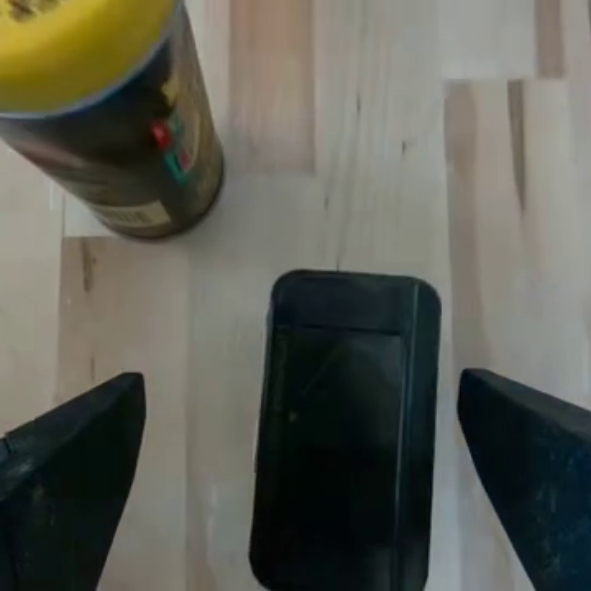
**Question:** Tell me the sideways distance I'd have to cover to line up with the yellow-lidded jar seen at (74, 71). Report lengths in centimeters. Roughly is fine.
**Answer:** left by 4

